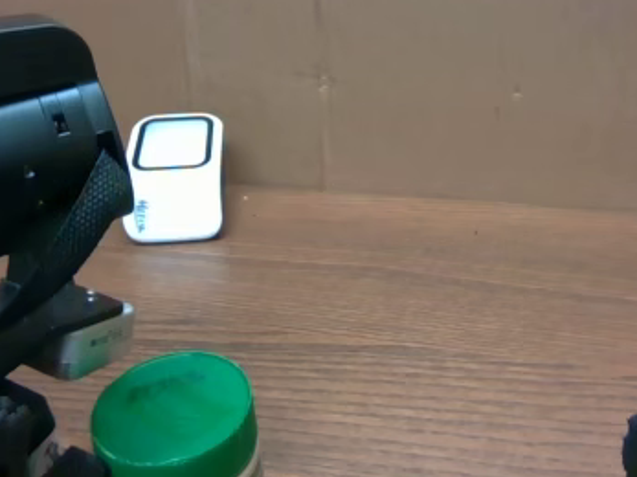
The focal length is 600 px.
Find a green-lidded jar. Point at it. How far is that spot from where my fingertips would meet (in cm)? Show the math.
Where the fingertips would meet: pixel (340, 432), depth ~ 9.5 cm
Green-lidded jar: pixel (177, 439), depth ~ 22.7 cm
Forward = object depth - fingertip depth = 22.7 - 9.5 = 13.2 cm
Right of the fingertips ~ -6.3 cm
Down from the fingertips ~ 5.2 cm
Straight-line distance = sqrt(forward**2 + right**2 + down**2) = sqrt(13.2**2 + (-6.3)**2 + 5.2**2) = 15.5 cm
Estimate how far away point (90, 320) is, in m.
0.228
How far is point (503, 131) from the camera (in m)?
0.590
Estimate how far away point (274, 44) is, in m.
0.607
